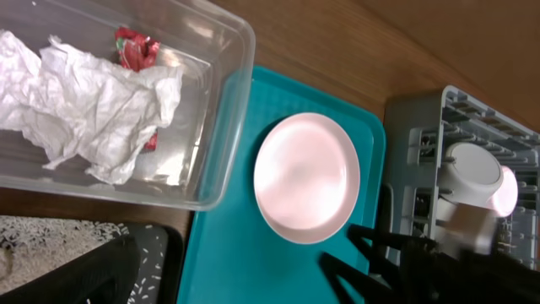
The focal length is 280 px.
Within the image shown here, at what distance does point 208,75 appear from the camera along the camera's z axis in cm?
34.6

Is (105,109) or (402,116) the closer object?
(105,109)

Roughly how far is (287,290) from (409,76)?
1.524 feet

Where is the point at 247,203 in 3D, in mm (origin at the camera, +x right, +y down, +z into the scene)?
(-31, 68, 369)

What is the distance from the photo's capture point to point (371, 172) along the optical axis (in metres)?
0.48

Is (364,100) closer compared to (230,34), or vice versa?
(230,34)

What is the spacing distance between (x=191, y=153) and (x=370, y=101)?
1.092 feet

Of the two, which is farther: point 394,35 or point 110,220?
point 394,35

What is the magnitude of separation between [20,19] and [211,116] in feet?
0.66

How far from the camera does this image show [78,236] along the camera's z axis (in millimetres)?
276

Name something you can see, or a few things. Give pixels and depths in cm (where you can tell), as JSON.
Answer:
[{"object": "clear tub", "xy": [224, 110]}, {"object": "napkin", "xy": [93, 101], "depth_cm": 25.3}]

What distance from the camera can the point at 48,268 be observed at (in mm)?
264

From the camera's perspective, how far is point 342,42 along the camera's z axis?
0.47 metres

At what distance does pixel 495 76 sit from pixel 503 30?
0.559ft

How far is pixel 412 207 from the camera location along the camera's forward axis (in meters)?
0.43

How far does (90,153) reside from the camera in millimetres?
240

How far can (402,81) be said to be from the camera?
53.9 centimetres

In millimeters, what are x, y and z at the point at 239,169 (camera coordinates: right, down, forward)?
(-42, 22, 364)
